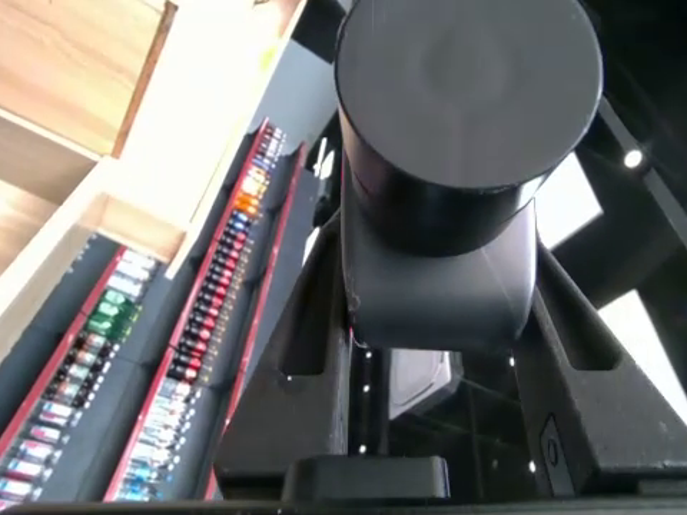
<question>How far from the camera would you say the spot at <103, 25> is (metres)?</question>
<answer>It's about 0.698 metres away.</answer>
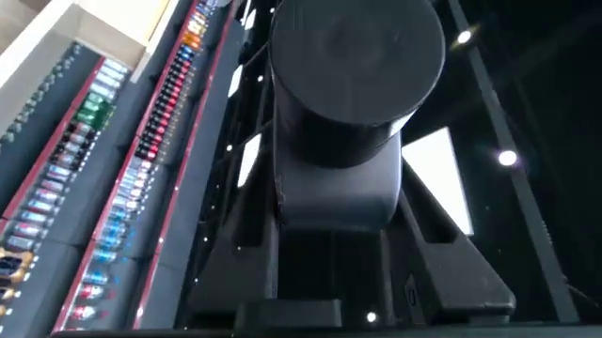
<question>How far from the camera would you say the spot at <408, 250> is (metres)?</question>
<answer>It's about 0.087 metres away.</answer>
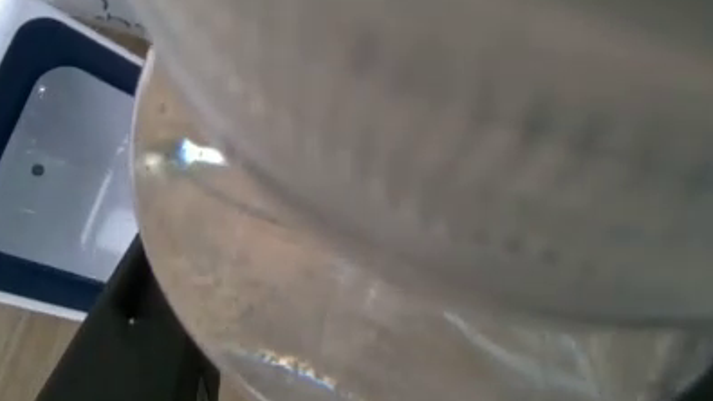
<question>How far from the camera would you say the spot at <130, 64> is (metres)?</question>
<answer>It's about 0.235 metres away.</answer>
